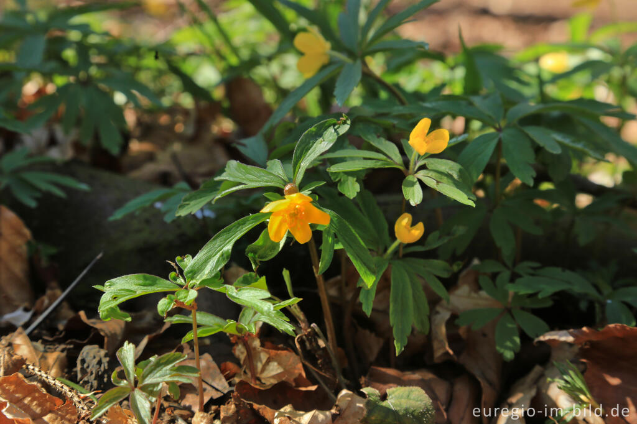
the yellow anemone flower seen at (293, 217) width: 1.9 cm
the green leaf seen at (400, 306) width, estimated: 0.9 cm
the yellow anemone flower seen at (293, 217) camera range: 21.9 cm
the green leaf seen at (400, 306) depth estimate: 25.1 cm
